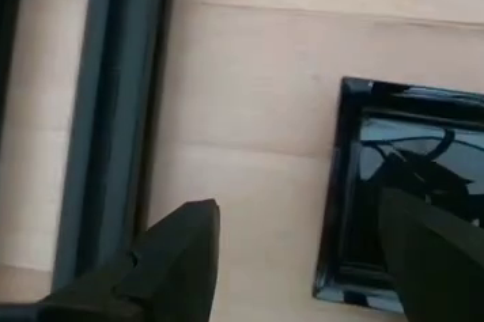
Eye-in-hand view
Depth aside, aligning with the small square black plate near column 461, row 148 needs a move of 0.045 m right and 0.010 m up.
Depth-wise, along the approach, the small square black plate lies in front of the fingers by 0.013 m.
